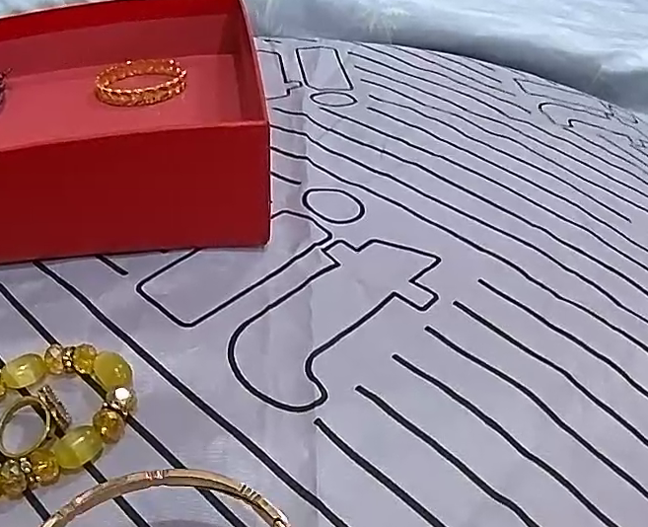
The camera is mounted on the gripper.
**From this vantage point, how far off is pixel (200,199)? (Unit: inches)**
Approximately 8.3in.

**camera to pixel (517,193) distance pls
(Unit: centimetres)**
Approximately 28.2cm.

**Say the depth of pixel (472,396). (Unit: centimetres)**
Approximately 18.1cm.

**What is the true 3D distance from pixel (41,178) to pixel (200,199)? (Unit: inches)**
Approximately 2.2in.

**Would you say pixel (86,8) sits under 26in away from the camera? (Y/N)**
Y.

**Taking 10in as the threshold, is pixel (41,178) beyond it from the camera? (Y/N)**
N.

